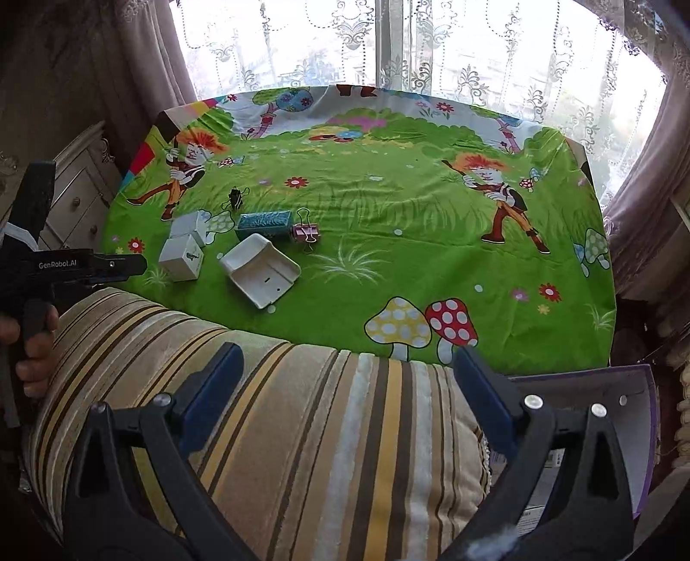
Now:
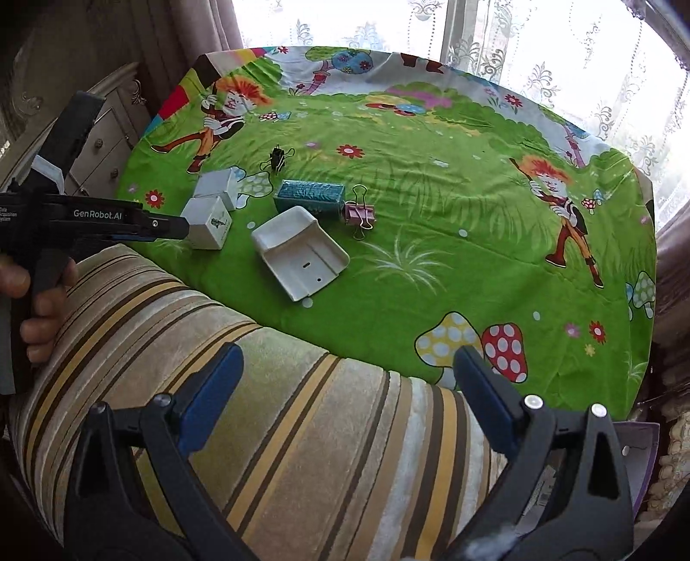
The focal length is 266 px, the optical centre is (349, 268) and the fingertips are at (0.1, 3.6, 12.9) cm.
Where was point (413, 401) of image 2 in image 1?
[358, 366]
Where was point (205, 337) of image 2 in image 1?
[186, 339]
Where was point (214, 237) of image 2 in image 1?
[190, 268]
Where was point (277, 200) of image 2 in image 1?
[237, 231]
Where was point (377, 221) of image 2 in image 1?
[322, 235]
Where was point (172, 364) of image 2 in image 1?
[161, 361]
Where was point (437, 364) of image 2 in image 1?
[387, 341]
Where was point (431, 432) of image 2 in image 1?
[375, 387]
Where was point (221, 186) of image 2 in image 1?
[191, 226]
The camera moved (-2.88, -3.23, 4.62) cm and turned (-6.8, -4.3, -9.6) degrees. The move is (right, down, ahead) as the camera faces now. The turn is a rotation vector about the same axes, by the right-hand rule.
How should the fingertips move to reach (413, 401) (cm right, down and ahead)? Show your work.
Same point in image 1: (358, 366)
Lens distortion: too large to triangulate
Depth: about 14.8 cm
Right of the camera: about 4.0 cm
Down from the camera: about 8.3 cm
Offset = (right, down, depth) - fingertips = (4.0, 8.3, 14.8) - (0.1, 3.6, 12.9) = (3.9, 4.7, 1.9) cm
Would closing now pinch that exact spot? no
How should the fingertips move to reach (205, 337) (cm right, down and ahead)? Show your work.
Same point in image 1: (186, 339)
Lens distortion: large, but it mostly cancels out here
Corrected for the turn = (186, 339) rotated by (6.8, 4.3, 9.6) degrees = (209, 279)
Disparity in y = 279 - 337 = -58 px
Pixels from centre = 279 - 268 = 11 px
Depth = (focal length * move down - pixels from centre * move ahead) / disparity = (266 * (-3.23) - 11 * 4.62) / (-58) = (-859.18 - 50.82) / (-58) = -910 / (-58) = 15.7 cm
Right of the camera: about -9.8 cm
Down from the camera: about 4.7 cm
Offset = (right, down, depth) - fingertips = (-9.8, 4.7, 15.7) - (0.1, 3.6, 12.9) = (-9.9, 1.1, 2.8) cm
Would closing now pinch that exact spot? no
